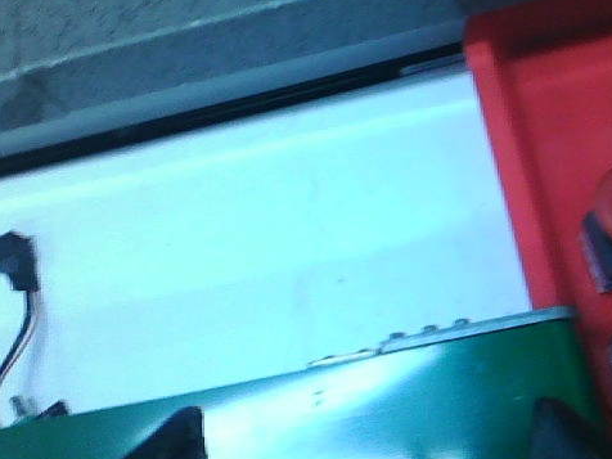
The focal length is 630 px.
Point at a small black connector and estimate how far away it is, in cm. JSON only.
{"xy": [13, 251], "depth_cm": 38.5}
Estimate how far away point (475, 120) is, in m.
0.361
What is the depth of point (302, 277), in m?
0.355
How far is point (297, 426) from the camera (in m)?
0.260
